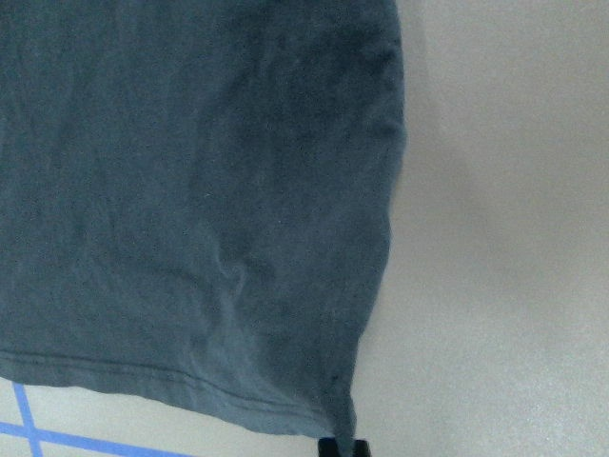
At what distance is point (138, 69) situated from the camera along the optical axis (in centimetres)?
21.0

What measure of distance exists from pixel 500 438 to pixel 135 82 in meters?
0.244

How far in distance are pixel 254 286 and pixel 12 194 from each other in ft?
0.495

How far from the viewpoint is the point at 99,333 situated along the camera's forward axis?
10.09 inches

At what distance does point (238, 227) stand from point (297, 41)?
0.088 meters

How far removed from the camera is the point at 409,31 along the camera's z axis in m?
0.175

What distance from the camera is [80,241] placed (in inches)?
9.56

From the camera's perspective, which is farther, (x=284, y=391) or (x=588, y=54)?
(x=284, y=391)

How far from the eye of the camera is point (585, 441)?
19.8cm

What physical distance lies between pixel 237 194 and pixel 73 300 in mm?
123

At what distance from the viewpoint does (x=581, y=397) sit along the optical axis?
19.3 centimetres

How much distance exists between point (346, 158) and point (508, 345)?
11.0 cm

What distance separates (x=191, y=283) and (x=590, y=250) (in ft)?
0.597

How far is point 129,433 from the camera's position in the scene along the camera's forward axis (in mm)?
281

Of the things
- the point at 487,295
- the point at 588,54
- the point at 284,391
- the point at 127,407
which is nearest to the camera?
the point at 588,54

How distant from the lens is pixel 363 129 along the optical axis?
185mm

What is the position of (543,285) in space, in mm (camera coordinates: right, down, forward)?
(101, 25, 186)

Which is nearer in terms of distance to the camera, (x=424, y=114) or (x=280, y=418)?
(x=424, y=114)

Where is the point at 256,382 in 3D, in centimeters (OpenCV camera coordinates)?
(-2.5, 7.8, 22.2)

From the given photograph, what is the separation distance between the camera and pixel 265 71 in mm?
193

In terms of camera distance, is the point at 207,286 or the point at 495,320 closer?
the point at 495,320

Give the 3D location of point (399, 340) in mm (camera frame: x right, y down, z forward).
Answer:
(45, 54, 211)

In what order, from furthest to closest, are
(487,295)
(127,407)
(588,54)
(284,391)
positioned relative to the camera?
1. (127,407)
2. (284,391)
3. (487,295)
4. (588,54)
